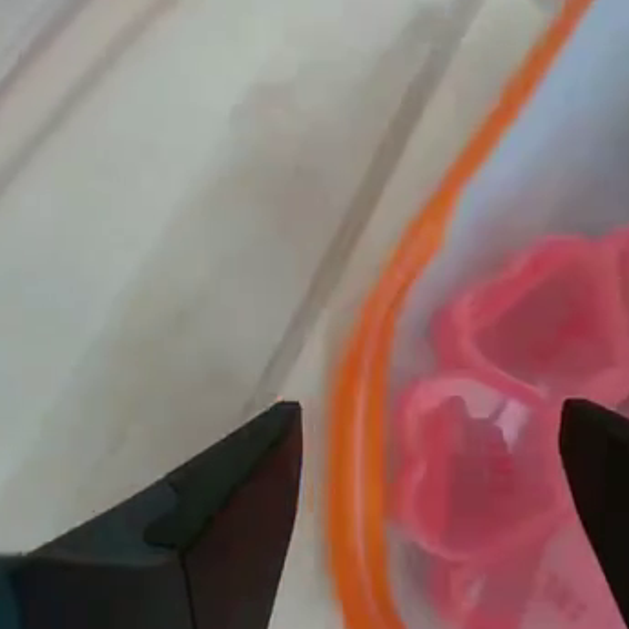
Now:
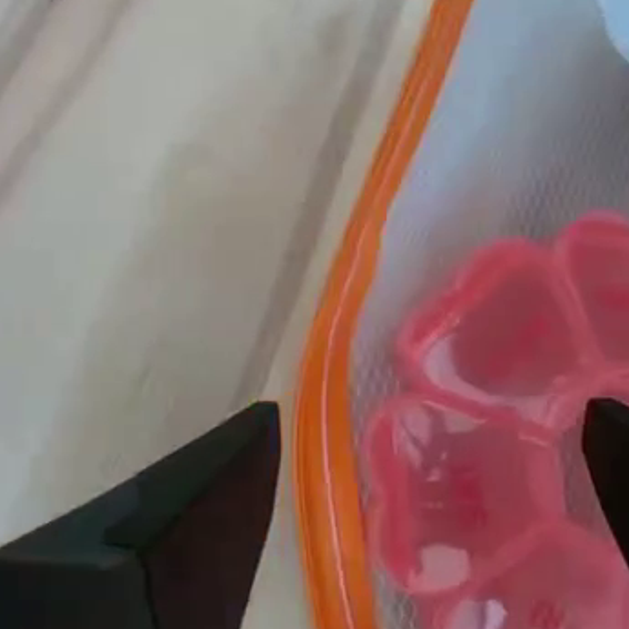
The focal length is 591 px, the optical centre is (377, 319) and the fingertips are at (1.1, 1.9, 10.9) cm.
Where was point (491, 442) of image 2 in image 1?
[525, 423]
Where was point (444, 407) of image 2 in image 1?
[485, 383]
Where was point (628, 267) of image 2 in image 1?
out of view
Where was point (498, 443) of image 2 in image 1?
[531, 426]
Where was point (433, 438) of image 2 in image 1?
[471, 411]
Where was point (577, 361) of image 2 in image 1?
[613, 360]
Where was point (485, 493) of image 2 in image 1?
[513, 471]
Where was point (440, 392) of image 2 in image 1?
[484, 369]
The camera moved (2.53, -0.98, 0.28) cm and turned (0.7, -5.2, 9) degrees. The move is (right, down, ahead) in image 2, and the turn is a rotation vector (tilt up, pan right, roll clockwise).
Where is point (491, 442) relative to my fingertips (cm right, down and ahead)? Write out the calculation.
Same point in image 1: (525, 423)
Lens distortion: small
Without the rotation = (525, 423) rotated by (-0.7, 5.2, -9) degrees = (599, 404)
Parallax in x = 599 - 491 = 108 px
Pixels from centre = 599 - 377 = 222 px
Depth = (focal length * move right - pixels from centre * move ahead) / parallax = (591 * 2.53 - 222 * 0.28) / 108 = (1495.23 - 62.16) / 108 = 1433.07 / 108 = 13.3 cm
Right of the camera = (x - centre x) * depth / focal length = (491 - 377) * 13.3 / 591 = 2.6 cm
Down from the camera = (y - centre y) * depth / focal length = (442 - 319) * 13.3 / 591 = 2.8 cm
Offset = (right, down, depth) - fingertips = (2.6, 2.8, 13.3) - (1.1, 1.9, 10.9) = (1.5, 0.9, 2.4) cm
Would closing now pinch that exact spot? no
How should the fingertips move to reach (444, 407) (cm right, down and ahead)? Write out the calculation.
Same point in image 1: (485, 383)
Lens distortion: small
Without the rotation = (485, 383) rotated by (-0.7, 5.2, -9) degrees = (551, 369)
Parallax in x = 551 - 444 = 107 px
Pixels from centre = 551 - 377 = 174 px
Depth = (focal length * move right - pixels from centre * move ahead) / parallax = (591 * 2.53 - 174 * 0.28) / 107 = (1495.23 - 48.72) / 107 = 1446.51 / 107 = 13.5 cm
Right of the camera = (x - centre x) * depth / focal length = (444 - 377) * 13.5 / 591 = 1.5 cm
Down from the camera = (y - centre y) * depth / focal length = (407 - 319) * 13.5 / 591 = 2.0 cm
Offset = (right, down, depth) - fingertips = (1.5, 2.0, 13.5) - (1.1, 1.9, 10.9) = (0.4, 0.1, 2.6) cm
Would closing now pinch that exact spot? no
